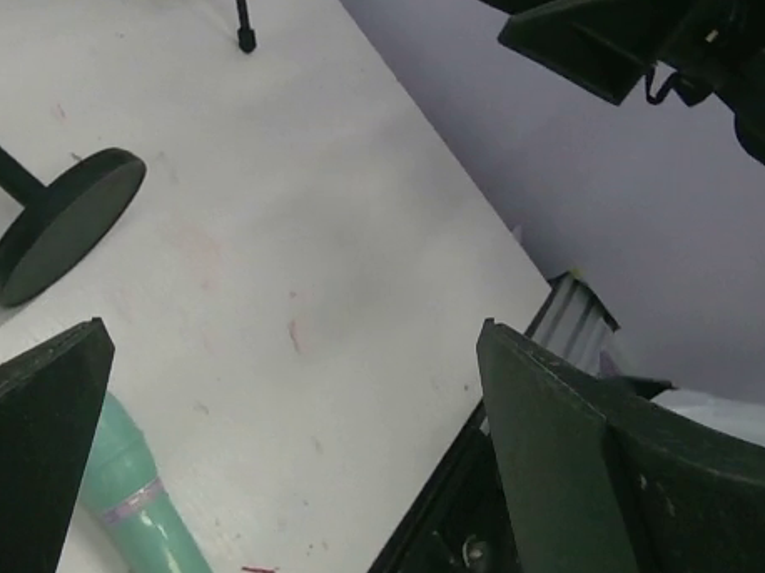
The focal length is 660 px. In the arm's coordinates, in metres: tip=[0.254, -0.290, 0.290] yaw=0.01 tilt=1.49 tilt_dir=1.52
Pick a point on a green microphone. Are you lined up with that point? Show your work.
Green microphone: pixel (141, 517)
Spot straight below the gripper: (10, 536)
Error right in the image ≈ 0.055 m
Error up in the image ≈ 0.010 m
Image right, in the arm's axes = (cos(yaw), sin(yaw)) = (cos(0.01), sin(0.01)) = (1.000, 0.010)
Image up, in the arm's axes = (-sin(yaw), cos(yaw)) = (-0.010, 1.000)
Move = error right · image right + error up · image up = 0.055 · (1.000, 0.010) + 0.010 · (-0.010, 1.000) = (0.055, 0.011) m
Target = tip + move = (0.254, -0.290) + (0.055, 0.011) = (0.309, -0.279) m
Distance to move = √(0.055² + 0.011²) = 0.056 m
Lined up (within 0.02 m)? 0.056 ≥ 0.02, so no
